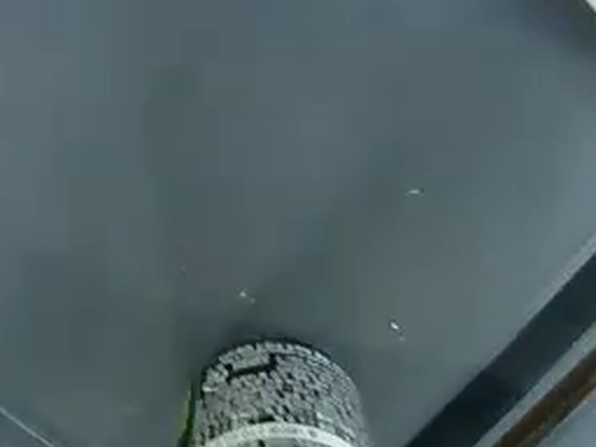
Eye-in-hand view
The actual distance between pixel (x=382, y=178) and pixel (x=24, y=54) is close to 0.10 meters.
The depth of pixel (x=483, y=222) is 0.23 meters.
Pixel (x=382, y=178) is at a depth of 0.22 meters.
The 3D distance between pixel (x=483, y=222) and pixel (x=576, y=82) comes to 0.05 meters.
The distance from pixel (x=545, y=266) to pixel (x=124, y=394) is 0.13 meters.
